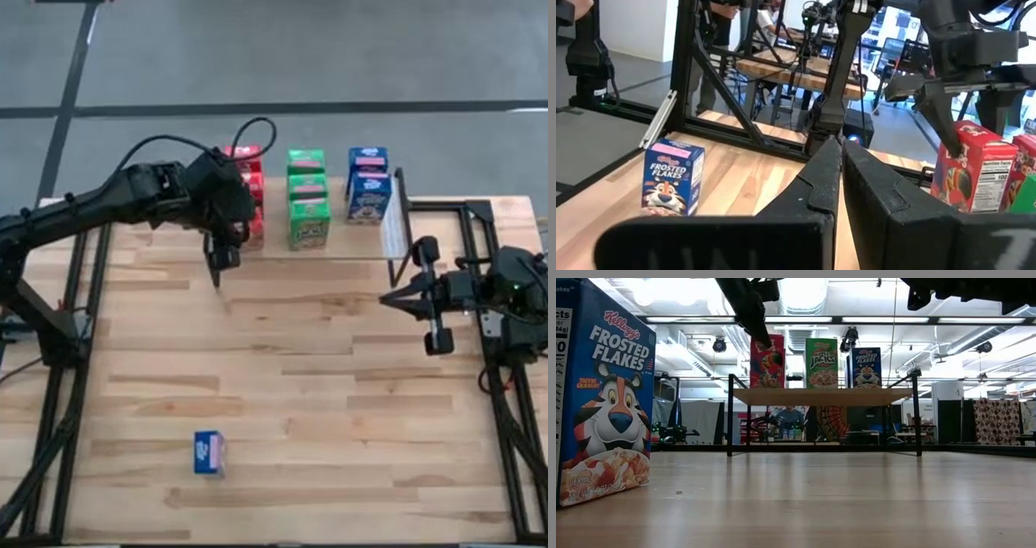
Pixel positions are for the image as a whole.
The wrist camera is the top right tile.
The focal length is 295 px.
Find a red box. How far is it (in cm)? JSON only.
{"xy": [975, 175], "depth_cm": 31.2}
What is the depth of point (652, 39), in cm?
367.3
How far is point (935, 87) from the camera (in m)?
0.325
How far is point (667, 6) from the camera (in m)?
3.563
